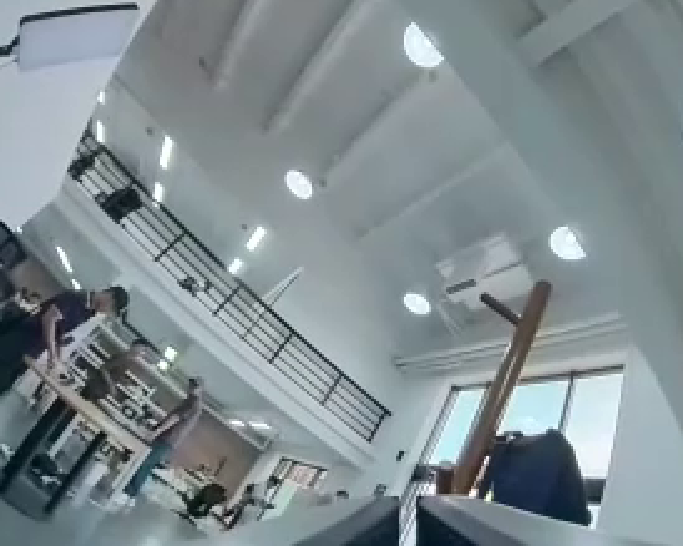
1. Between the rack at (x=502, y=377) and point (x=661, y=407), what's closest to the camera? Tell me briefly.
I'd say the rack at (x=502, y=377).
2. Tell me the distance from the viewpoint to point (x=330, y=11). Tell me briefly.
Depth: 5.30 metres.
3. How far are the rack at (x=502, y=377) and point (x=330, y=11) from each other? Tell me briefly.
Roughly 6.39 metres.
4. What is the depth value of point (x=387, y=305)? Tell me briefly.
Approximately 7.90 metres.
